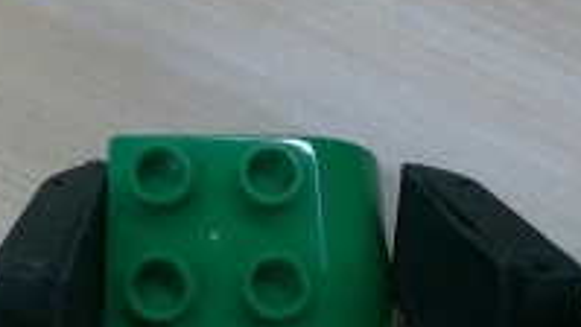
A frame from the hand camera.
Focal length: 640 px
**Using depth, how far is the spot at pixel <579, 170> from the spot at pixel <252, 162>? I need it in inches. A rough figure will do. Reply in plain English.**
Straight-line distance, the spot at pixel <579, 170> to the spot at pixel <252, 162>: 3 inches.

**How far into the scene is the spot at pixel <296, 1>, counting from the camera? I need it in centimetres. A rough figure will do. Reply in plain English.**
Along the camera's viewing axis, the spot at pixel <296, 1> is 13 centimetres out.

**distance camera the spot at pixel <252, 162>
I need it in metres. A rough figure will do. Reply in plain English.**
The camera is separated from the spot at pixel <252, 162> by 0.09 metres.

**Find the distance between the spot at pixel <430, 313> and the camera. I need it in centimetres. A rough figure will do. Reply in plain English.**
The camera is separated from the spot at pixel <430, 313> by 9 centimetres.

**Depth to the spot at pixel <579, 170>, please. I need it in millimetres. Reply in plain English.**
In camera coordinates, the spot at pixel <579, 170> has a depth of 129 millimetres.

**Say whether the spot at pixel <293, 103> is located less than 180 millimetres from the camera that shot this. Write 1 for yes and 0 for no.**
1

